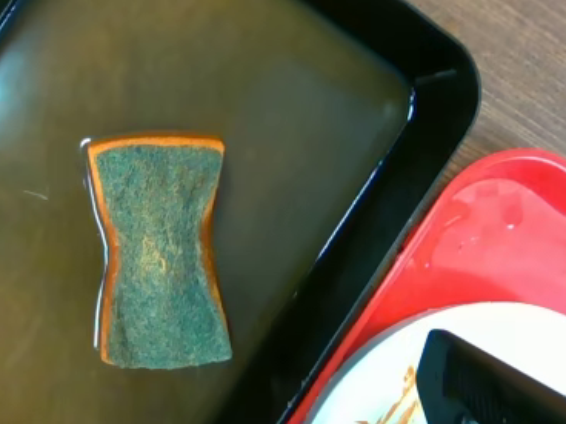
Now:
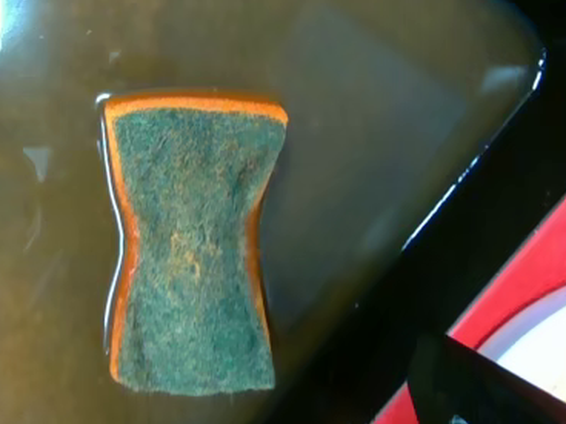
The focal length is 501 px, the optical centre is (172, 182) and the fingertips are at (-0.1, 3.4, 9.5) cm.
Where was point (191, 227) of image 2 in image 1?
[157, 232]
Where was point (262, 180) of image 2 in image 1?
[208, 195]
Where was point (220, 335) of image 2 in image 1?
[186, 318]
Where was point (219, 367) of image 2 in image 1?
[186, 344]
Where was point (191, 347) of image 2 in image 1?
[163, 328]
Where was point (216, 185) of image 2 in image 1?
[173, 199]
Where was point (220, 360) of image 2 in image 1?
[187, 338]
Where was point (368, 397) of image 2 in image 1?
[305, 361]
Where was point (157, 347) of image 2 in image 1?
[137, 331]
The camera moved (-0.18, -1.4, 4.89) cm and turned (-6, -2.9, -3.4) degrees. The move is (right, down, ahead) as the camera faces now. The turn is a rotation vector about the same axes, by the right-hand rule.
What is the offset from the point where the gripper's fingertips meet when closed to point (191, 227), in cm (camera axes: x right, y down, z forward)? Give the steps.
Match in image 1: (157, 232)
Lens distortion: small
With the camera's turn undone = (157, 232) rotated by (6, 2.9, 3.4) degrees = (181, 179)
Disparity in y = 179 - 227 = -48 px
Pixels from centre = 179 - 182 = -3 px
Depth = (focal length * move down - pixels from centre * move ahead) / disparity = (501 * (-1.4) - (-3) * 4.89) / (-48) = (-701.4 - (-14.67)) / (-48) = -686.73 / (-48) = 14.3 cm
Right of the camera = (x - centre x) * depth / focal length = (191 - 172) * 14.3 / 501 = 0.5 cm
Down from the camera = (y - centre y) * depth / focal length = (227 - 182) * 14.3 / 501 = 1.3 cm
Offset = (right, down, depth) - fingertips = (0.5, 1.3, 14.3) - (-0.1, 3.4, 9.5) = (0.6, -2.1, 4.8) cm
Would closing now pinch that exact spot? no
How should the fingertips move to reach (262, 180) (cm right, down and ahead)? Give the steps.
Match in image 1: (208, 195)
Lens distortion: small
With the camera's turn undone = (208, 195) rotated by (6, 2.9, 3.4) degrees = (234, 145)
Disparity in y = 145 - 180 = -35 px
Pixels from centre = 145 - 182 = -37 px
Depth = (focal length * move down - pixels from centre * move ahead) / disparity = (501 * (-1.4) - (-37) * 4.89) / (-35) = (-701.4 - (-180.93)) / (-35) = -520.47 / (-35) = 14.9 cm
Right of the camera = (x - centre x) * depth / focal length = (262 - 172) * 14.9 / 501 = 2.7 cm
Down from the camera = (y - centre y) * depth / focal length = (180 - 182) * 14.9 / 501 = -0.1 cm
Offset = (right, down, depth) - fingertips = (2.7, -0.1, 14.9) - (-0.1, 3.4, 9.5) = (2.8, -3.5, 5.4) cm
Would closing now pinch that exact spot? no
